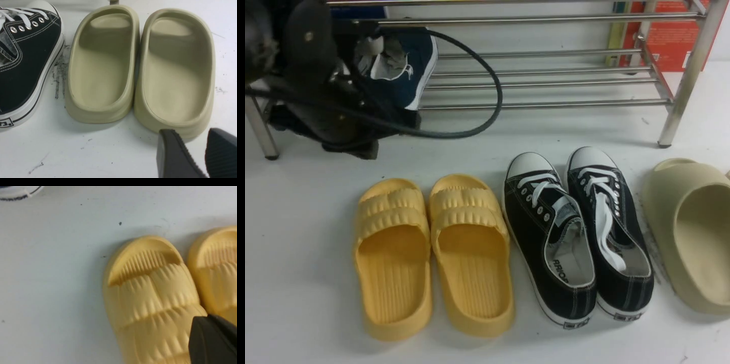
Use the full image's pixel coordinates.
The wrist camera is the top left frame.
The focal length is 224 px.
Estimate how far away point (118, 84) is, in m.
0.33
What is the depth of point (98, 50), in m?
0.37
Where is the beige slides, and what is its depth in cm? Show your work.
Pixel: (142, 66)
Edge pixels: (139, 70), (214, 79)
Apparent size = √((214 - 139)² + (79 - 70)²) = 76 px
Actual size ≈ 9.9 cm
Depth = focal length · actual size / apparent size = 224 · 9.9 / 76 = 29.2 cm
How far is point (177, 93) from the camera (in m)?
0.31
